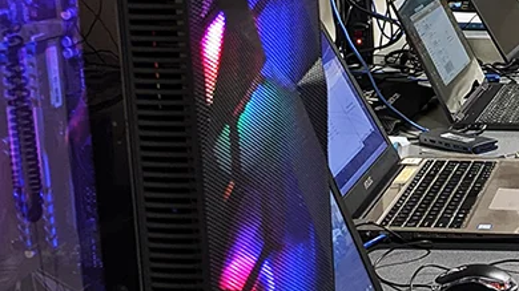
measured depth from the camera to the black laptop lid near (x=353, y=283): 1.8 metres.
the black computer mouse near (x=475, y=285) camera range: 1.9 metres.
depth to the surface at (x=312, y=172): 1.3 metres.
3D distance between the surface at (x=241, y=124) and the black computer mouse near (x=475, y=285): 0.8 metres.
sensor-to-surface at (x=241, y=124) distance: 1.2 metres.
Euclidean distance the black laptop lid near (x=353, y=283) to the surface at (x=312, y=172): 0.5 metres.
